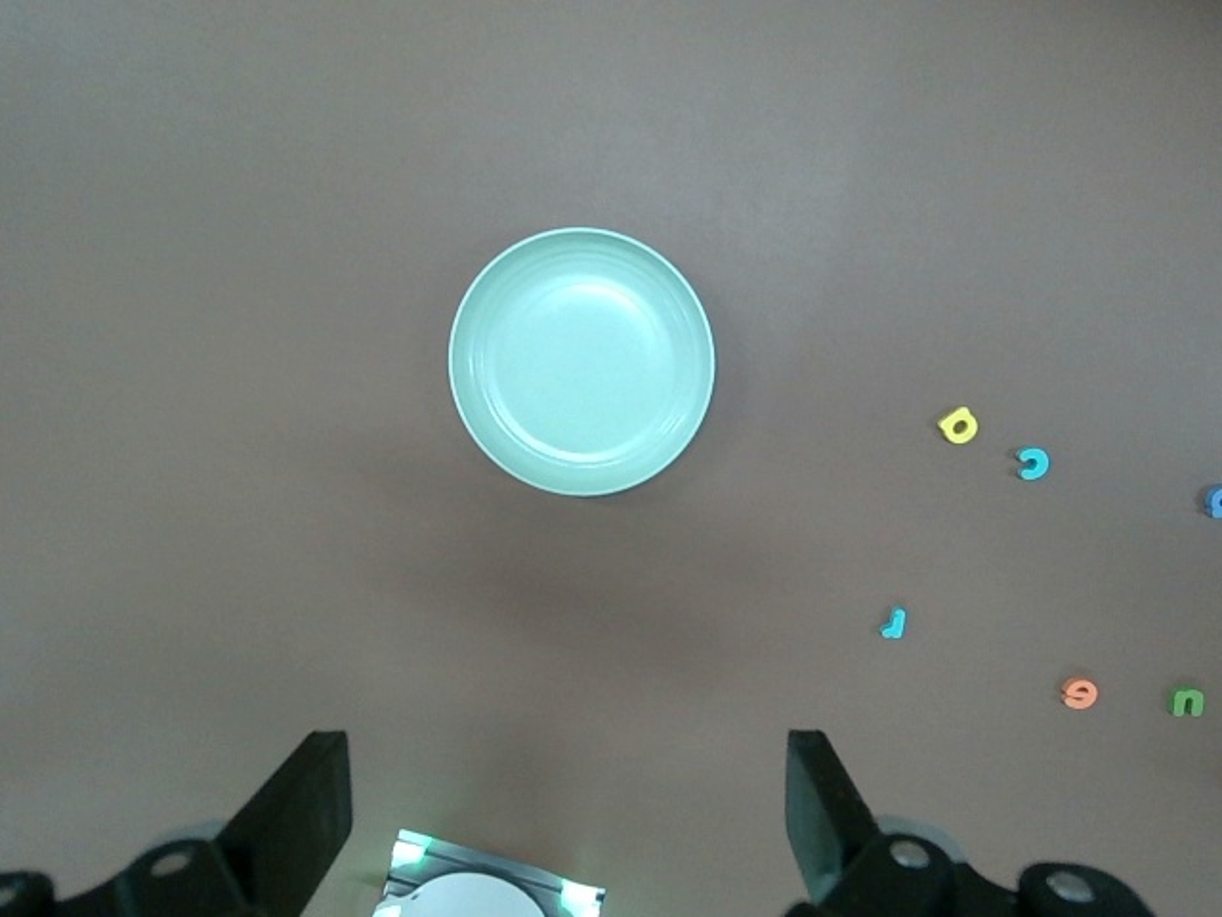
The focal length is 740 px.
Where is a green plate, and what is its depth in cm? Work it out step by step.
Position in the image: (579, 339)
Edge pixels: (487, 266), (676, 456)
Apparent size = √((676 − 487)² + (456 − 266)²) = 268 px
Real size ≈ 19.7 cm
Depth = focal length × real size ÷ apparent size = 740 × 19.7 ÷ 268 = 54.4 cm
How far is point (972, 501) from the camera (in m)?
0.584
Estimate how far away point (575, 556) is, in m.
0.607
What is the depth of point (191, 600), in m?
0.629
